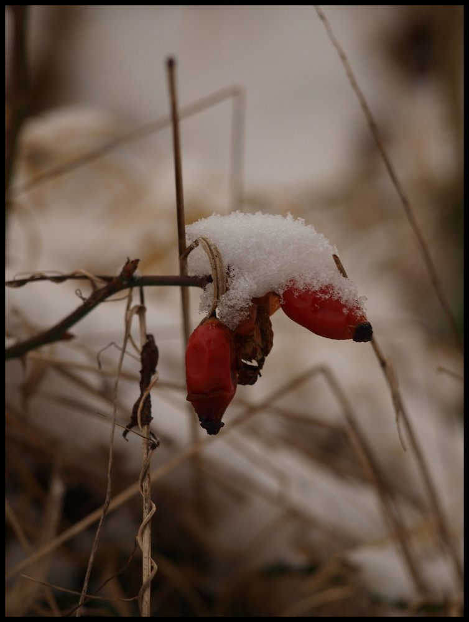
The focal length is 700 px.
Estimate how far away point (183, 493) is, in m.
0.163
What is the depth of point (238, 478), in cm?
16.9
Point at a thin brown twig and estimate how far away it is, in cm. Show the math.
Location: (395, 183)
Edge pixels: (316, 4), (460, 350)
Size in pixels = sqrt((460 - 316)^2 + (350 - 4)^2) = 375 px
Physical size: about 7.0 cm
Distance = focal length * physical size / size in pixels = 700 * 7.0 / 375 = 13.1 cm
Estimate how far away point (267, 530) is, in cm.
16.6
